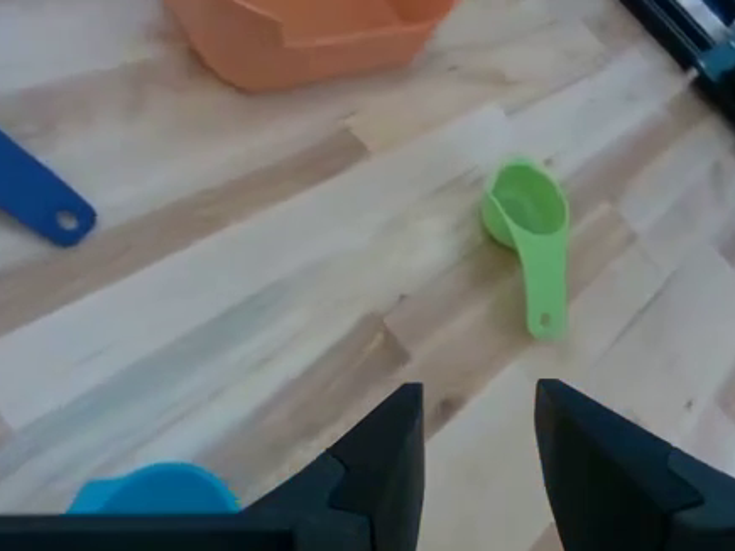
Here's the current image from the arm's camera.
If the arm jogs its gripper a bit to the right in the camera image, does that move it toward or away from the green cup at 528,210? toward
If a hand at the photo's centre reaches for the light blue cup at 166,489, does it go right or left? left
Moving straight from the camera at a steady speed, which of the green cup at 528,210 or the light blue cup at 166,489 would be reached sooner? the light blue cup
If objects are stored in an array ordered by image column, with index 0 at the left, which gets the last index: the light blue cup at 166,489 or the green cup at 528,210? the green cup
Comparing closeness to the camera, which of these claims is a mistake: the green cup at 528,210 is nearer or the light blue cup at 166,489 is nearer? the green cup is nearer
